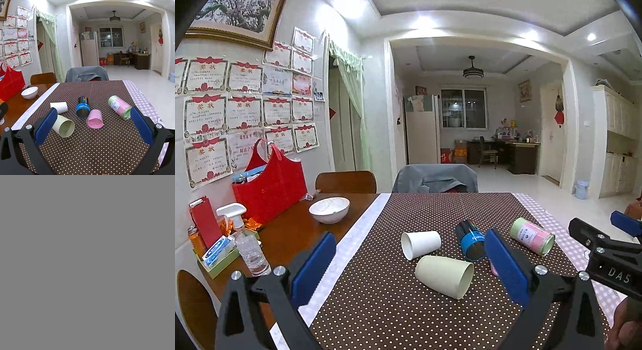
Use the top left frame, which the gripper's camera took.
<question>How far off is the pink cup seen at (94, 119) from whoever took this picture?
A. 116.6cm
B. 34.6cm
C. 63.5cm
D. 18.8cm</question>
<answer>B</answer>
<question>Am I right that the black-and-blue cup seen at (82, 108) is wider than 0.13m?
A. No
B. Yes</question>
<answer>A</answer>
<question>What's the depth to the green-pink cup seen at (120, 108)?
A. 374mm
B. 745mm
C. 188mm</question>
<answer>A</answer>
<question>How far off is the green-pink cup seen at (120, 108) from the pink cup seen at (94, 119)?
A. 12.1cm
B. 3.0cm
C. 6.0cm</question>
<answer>A</answer>
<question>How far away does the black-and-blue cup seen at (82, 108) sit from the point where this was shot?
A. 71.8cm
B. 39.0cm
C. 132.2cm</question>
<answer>B</answer>
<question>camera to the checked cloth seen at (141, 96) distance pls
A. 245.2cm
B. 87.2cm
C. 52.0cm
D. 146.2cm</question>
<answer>C</answer>
